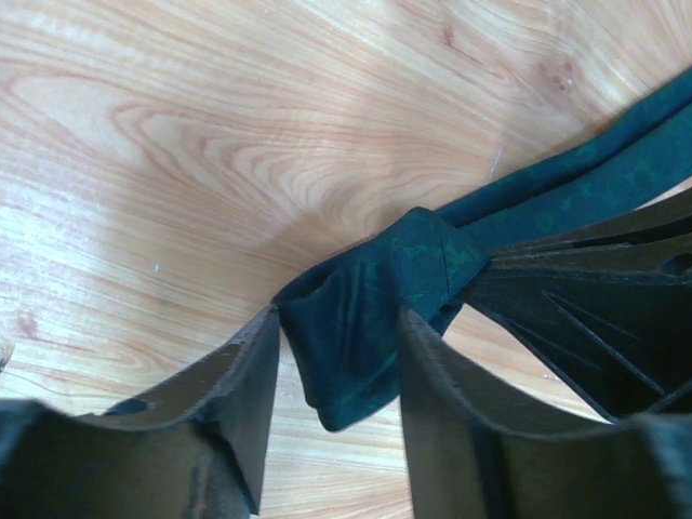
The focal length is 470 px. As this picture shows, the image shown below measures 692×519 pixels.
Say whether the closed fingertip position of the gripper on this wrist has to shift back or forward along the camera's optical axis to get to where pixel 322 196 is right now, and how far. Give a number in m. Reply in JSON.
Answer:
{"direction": "forward", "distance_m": 0.049}

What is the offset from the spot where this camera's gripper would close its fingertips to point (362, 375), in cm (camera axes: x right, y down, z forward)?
(0.8, 2.0, 0.4)

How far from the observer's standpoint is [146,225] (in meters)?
0.17

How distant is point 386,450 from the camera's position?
0.23m

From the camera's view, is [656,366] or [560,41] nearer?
[656,366]

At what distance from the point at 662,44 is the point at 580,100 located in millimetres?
76

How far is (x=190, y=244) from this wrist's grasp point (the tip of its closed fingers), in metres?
0.07

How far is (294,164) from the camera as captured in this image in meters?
0.19

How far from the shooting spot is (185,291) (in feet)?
0.59

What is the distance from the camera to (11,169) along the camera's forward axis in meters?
0.15

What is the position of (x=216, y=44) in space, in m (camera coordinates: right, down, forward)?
(-0.048, -0.080, 0.173)

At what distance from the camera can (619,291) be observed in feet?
0.46

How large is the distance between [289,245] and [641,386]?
0.14m

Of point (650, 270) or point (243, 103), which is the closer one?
point (650, 270)

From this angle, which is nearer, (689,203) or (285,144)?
(689,203)

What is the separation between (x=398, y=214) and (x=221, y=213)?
80mm

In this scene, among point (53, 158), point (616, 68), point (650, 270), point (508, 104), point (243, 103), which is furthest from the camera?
point (616, 68)

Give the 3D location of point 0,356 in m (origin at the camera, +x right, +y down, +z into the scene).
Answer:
(-0.118, 0.033, 0.157)

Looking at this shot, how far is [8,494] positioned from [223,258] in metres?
0.16

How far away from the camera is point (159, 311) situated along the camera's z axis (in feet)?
0.58

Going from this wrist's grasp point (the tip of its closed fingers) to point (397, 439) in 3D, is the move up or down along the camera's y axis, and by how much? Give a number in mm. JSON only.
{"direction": "down", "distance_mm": 72}

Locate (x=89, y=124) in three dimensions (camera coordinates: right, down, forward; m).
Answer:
(-0.088, -0.046, 0.159)

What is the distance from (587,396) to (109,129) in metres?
0.19

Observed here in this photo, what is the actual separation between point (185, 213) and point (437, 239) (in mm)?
94

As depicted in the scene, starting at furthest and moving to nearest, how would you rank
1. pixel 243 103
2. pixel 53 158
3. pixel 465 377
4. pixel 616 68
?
1. pixel 616 68
2. pixel 243 103
3. pixel 53 158
4. pixel 465 377

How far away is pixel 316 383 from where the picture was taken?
0.15 metres

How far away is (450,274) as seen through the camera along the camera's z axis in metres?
0.16
